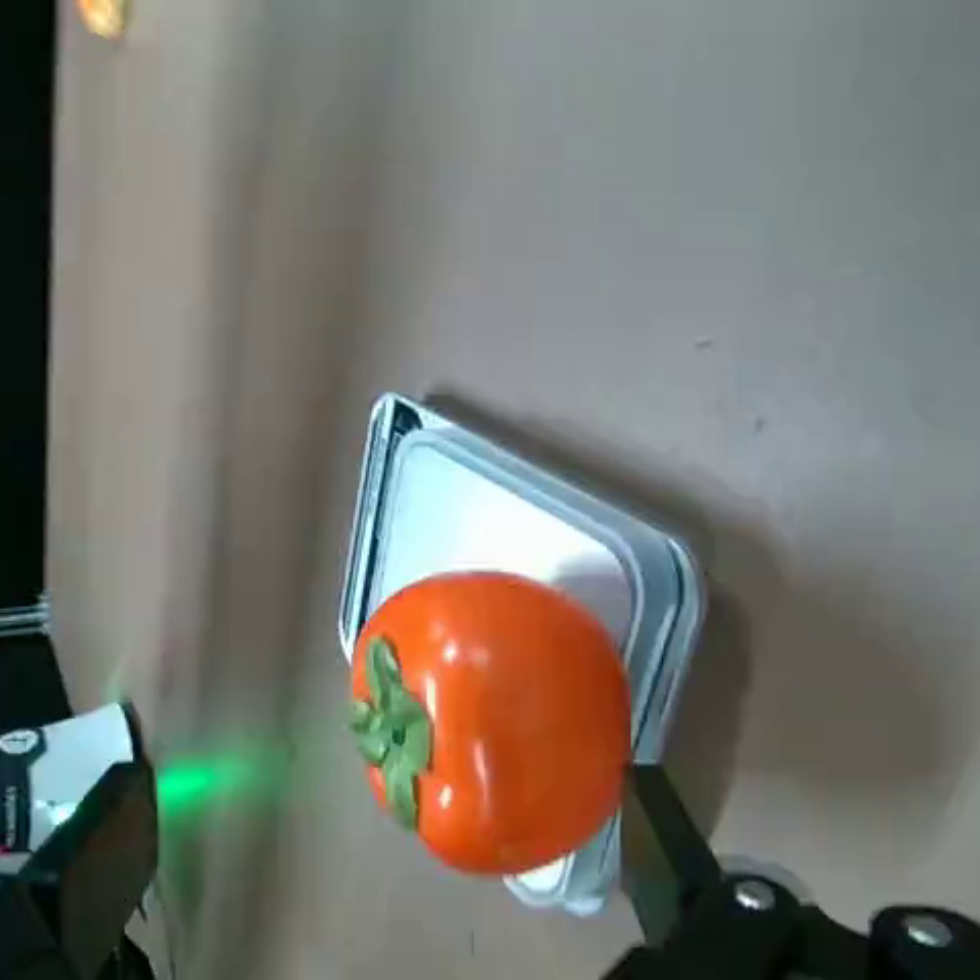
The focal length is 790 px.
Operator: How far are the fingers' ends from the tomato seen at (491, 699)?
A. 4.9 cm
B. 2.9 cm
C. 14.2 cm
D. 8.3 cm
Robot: A. 4.9 cm
